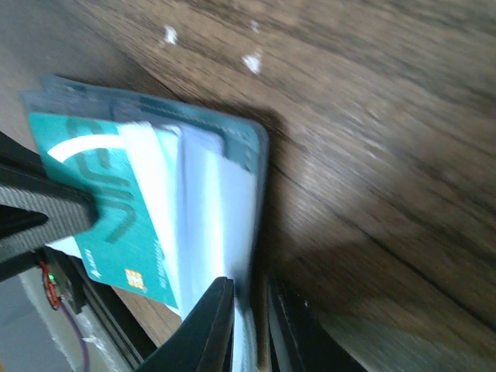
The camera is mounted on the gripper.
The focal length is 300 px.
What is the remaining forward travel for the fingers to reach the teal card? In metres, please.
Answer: 0.028
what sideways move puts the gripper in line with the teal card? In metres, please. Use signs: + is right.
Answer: -0.059
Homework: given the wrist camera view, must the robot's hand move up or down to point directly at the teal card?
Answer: up
